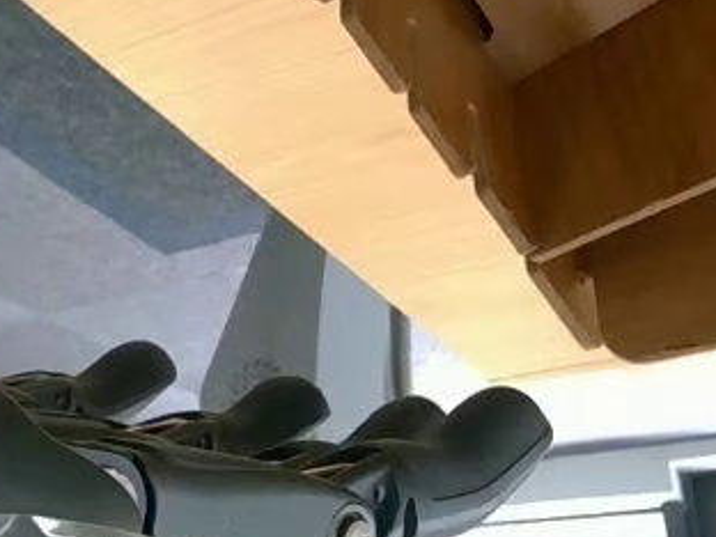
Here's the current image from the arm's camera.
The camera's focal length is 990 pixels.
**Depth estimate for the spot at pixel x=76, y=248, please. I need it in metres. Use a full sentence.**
Looking through the camera, the spot at pixel x=76, y=248 is about 2.342 metres away.

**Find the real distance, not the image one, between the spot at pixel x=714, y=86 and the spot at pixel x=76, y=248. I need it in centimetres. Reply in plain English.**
Straight-line distance, the spot at pixel x=714, y=86 to the spot at pixel x=76, y=248: 225.9 centimetres.

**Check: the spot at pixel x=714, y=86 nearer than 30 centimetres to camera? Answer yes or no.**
yes

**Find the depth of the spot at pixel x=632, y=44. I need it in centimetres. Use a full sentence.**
The z-distance from the camera to the spot at pixel x=632, y=44 is 23.2 centimetres.

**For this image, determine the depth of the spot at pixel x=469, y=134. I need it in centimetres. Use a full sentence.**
The spot at pixel x=469, y=134 lies at roughly 22.6 centimetres from the camera.

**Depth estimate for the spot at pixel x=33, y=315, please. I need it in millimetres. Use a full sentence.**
The spot at pixel x=33, y=315 is at a depth of 2732 millimetres.

